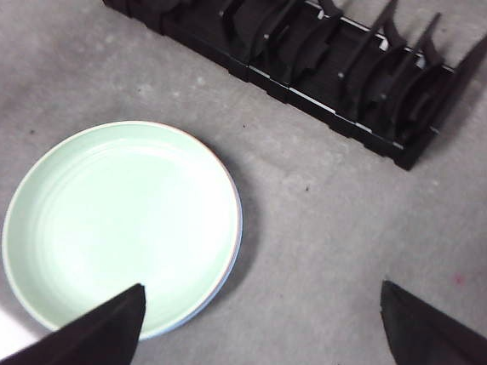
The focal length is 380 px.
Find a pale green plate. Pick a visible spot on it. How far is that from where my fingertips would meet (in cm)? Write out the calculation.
Where the fingertips would meet: at (266, 295), depth: about 12.3 cm
Pale green plate: at (130, 203), depth: about 37.2 cm
Ahead = object depth - fingertip depth = 37.2 - 12.3 = 24.9 cm
Right of the fingertips: about -12.9 cm
Down from the fingertips: about -2.9 cm
Straight-line distance = sqrt(ahead^2 + right^2 + down^2) = sqrt(24.9^2 + (-12.9)^2 + (-2.9)^2) = 28.2 cm
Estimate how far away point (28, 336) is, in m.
0.351
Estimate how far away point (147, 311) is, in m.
0.338
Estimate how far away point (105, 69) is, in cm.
43.5
